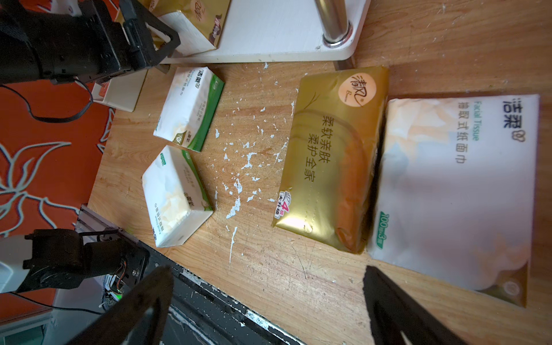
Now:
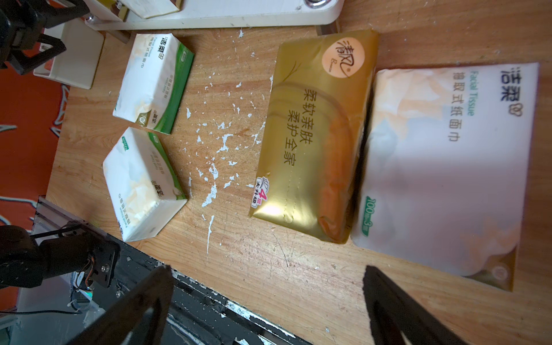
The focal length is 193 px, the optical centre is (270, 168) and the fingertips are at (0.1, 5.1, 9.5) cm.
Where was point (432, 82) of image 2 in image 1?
[439, 110]
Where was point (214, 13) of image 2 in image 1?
[245, 51]
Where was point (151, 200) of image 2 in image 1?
[183, 210]
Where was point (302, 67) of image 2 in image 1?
[321, 97]
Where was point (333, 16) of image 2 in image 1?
[348, 53]
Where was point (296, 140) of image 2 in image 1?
[315, 160]
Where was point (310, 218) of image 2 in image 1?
[328, 228]
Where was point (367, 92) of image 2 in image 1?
[379, 118]
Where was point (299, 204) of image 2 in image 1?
[317, 216]
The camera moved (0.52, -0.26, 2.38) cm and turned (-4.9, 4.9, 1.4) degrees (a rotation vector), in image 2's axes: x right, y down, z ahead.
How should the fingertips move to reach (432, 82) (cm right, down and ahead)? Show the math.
Same point in image 1: (439, 110)
Lens distortion: small
With the camera's turn undone = (439, 110) rotated by (4.9, -4.9, -1.4) degrees = (415, 92)
Parallax in x = 415 − 432 = -17 px
Pixels from centre = 415 − 270 = 145 px
Depth = (focal length × move right − pixels from centre × move ahead) ÷ parallax = (193 × 0.52 − 145 × 2.38) ÷ (-17) = (100.36 − 345.1) ÷ (-17) = -244.74 ÷ (-17) = 14.4 cm
Right of the camera ≈ 12.2 cm
Down from the camera ≈ -6.0 cm
Offset = (right, down, depth) − fingertips = (12.2, -6.0, 14.4) − (0.1, 5.1, 9.5) = (12.1, -11.1, 4.9) cm
Between the fingers? no
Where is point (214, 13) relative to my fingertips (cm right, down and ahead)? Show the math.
Same point in image 1: (245, 51)
Lens distortion: small
With the camera's turn undone = (245, 51) rotated by (4.9, -4.9, -1.4) degrees = (223, 26)
Parallax in y = 26 − 13 = 13 px
Pixels from centre = 26 − 168 = -142 px
Depth = (focal length × move down − pixels from centre × move ahead) ÷ parallax = (193 × (-0.26) − (-142) × 2.38) ÷ 13 = (-50.18 − (-337.96)) ÷ 13 = 287.78 ÷ 13 = 22.1 cm
Right of the camera ≈ -6.5 cm
Down from the camera ≈ -16.5 cm
Offset = (right, down, depth) − fingertips = (-6.5, -16.5, 22.1) − (0.1, 5.1, 9.5) = (-6.6, -21.6, 12.6) cm
Between the fingers? no
